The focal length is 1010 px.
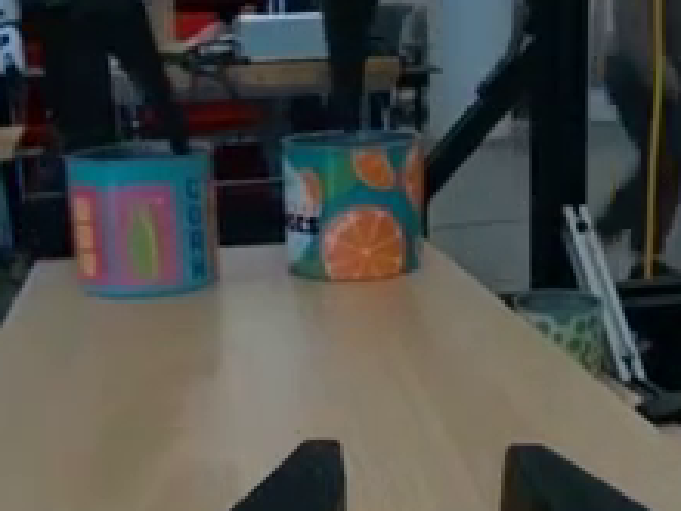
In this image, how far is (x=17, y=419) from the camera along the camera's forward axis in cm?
29.9

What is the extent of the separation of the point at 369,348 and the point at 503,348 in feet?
0.152

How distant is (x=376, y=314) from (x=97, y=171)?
0.442 ft

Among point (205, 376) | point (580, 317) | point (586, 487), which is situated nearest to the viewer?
point (586, 487)

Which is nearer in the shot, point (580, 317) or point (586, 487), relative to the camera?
point (586, 487)

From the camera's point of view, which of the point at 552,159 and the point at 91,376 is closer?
the point at 91,376

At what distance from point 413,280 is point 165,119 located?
0.426 ft

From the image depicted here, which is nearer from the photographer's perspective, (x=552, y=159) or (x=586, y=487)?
(x=586, y=487)

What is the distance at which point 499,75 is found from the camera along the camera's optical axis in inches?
31.09

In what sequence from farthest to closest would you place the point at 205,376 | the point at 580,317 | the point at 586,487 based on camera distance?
the point at 580,317, the point at 205,376, the point at 586,487

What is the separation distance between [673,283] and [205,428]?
2.186 feet

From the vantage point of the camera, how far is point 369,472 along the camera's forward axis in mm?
254

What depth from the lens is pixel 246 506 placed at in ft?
0.274

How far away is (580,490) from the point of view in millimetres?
90

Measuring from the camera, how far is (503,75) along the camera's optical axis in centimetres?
78.8

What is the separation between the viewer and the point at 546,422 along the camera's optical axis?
28.3cm

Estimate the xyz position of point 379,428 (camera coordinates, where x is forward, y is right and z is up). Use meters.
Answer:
(0.282, 0.011, -0.049)

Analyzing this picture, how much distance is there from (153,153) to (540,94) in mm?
435

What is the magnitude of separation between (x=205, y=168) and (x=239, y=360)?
12.4 centimetres

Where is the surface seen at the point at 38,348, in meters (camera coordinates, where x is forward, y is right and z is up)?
(0.370, -0.112, -0.035)

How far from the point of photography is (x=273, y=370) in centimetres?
33.4

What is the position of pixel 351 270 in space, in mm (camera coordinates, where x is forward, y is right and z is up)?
(441, 5, -7)

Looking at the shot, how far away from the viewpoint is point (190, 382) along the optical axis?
32.8 cm
